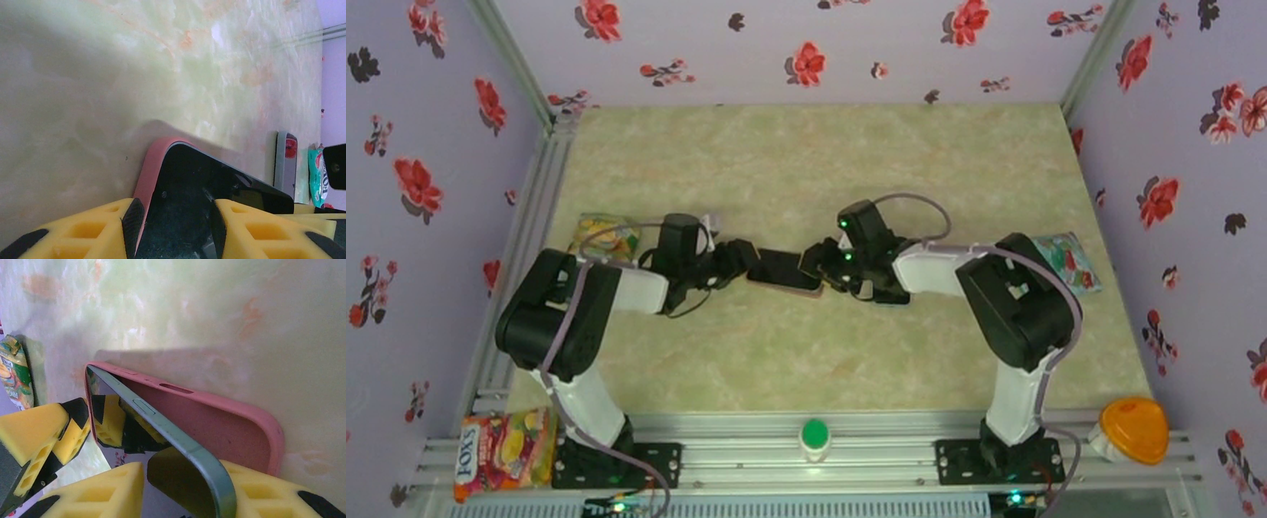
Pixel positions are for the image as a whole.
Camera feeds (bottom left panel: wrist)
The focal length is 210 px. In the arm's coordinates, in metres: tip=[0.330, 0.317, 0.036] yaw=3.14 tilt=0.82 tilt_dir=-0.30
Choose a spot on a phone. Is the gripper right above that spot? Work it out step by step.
Phone: pixel (162, 421)
Spot straight below the gripper: (208, 453)
Error right in the image: about -0.002 m
Error up in the image: about 0.025 m
Image right, in the arm's axes = (cos(yaw), sin(yaw)) = (cos(3.14), sin(3.14)) = (-1.000, 0.002)
Image up, in the arm's axes = (-sin(yaw), cos(yaw)) = (-0.002, -1.000)
Move = error right * image right + error up * image up = -0.002 * (-1.000, 0.002) + 0.025 * (-0.002, -1.000) = (0.002, -0.025) m
Goal = tip + move = (0.330, 0.317) + (0.002, -0.025) = (0.332, 0.292) m
Length of the move = sqrt(0.002^2 + (-0.025)^2) = 0.025 m
Lined up (within 0.02 m)? 0.025 >= 0.02, so no
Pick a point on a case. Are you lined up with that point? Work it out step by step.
Case: pixel (216, 421)
Spot straight below the gripper: (208, 453)
Error right in the image: about 0.005 m
Error up in the image: about 0.019 m
Image right, in the arm's axes = (cos(yaw), sin(yaw)) = (cos(3.14), sin(3.14)) = (-1.000, 0.002)
Image up, in the arm's axes = (-sin(yaw), cos(yaw)) = (-0.002, -1.000)
Move = error right * image right + error up * image up = 0.005 * (-1.000, 0.002) + 0.019 * (-0.002, -1.000) = (-0.005, -0.019) m
Goal = tip + move = (0.330, 0.317) + (-0.005, -0.019) = (0.325, 0.298) m
Length of the move = sqrt((-0.005)^2 + (-0.019)^2) = 0.01965 m
Lined up (within 0.02 m)? 0.01965 < 0.02, so yes
